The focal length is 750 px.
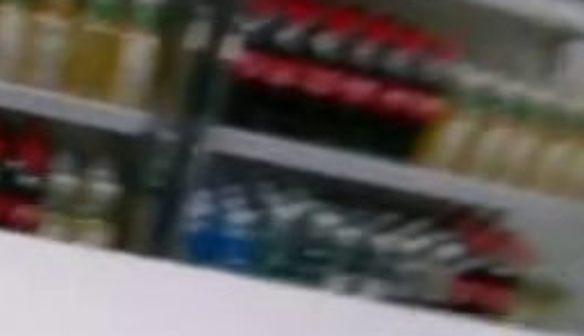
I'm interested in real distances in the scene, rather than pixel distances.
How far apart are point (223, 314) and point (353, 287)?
97.6 centimetres

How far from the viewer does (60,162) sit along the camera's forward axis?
4.398 ft

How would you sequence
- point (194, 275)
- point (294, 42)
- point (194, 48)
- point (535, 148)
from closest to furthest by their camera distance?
point (194, 275), point (194, 48), point (294, 42), point (535, 148)

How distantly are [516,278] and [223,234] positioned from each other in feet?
2.069

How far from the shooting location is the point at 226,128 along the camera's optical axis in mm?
1316

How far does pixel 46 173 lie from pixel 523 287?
3.255ft

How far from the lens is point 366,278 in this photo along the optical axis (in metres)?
1.517

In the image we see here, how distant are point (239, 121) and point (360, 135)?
9.61 inches

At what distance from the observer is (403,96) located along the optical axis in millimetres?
1442

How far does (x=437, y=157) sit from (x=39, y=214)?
759 millimetres

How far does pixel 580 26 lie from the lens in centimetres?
152.4

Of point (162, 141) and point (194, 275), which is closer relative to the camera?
point (194, 275)

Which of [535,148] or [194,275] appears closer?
[194,275]

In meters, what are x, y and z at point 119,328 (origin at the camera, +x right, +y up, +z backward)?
(-0.116, -0.108, -0.488)

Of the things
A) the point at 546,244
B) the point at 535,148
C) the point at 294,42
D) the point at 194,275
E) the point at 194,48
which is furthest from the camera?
the point at 546,244

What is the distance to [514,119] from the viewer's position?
5.050 ft

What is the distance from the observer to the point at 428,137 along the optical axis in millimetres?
1516

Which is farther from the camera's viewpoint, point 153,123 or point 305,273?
point 305,273

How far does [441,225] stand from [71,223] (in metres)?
0.797

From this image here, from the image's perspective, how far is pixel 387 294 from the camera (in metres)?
1.537

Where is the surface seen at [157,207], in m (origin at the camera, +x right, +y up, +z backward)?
(-0.229, -0.067, -1.252)

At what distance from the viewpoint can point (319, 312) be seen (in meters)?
0.616

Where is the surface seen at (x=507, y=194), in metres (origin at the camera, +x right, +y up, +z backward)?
(0.399, -0.052, -1.540)
